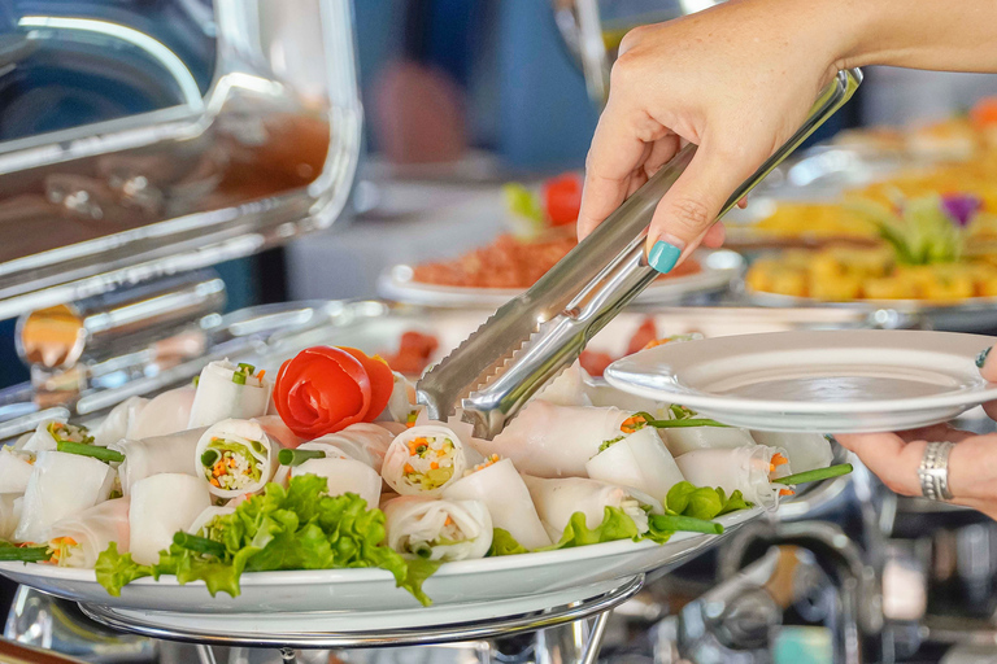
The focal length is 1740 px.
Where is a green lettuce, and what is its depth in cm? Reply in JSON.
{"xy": [281, 542], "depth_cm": 65.5}
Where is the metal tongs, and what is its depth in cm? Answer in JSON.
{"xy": [577, 298], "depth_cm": 73.2}
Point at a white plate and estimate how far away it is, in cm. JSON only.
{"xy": [500, 296], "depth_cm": 144.5}
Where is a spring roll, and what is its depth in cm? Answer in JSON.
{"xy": [554, 438], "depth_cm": 75.6}
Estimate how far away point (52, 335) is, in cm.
99.6
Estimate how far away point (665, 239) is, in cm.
75.2
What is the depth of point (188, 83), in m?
1.095
